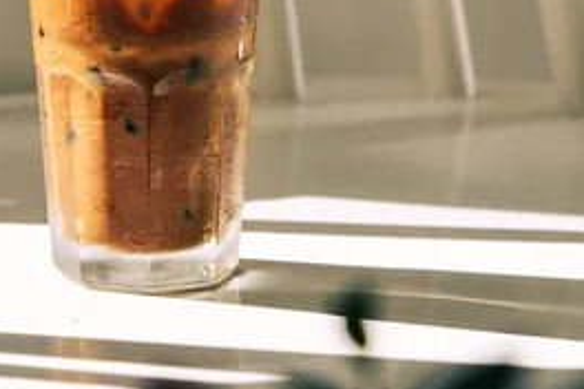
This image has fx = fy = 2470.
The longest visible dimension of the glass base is 6.2cm.
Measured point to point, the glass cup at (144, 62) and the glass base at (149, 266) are 7.1cm apart.
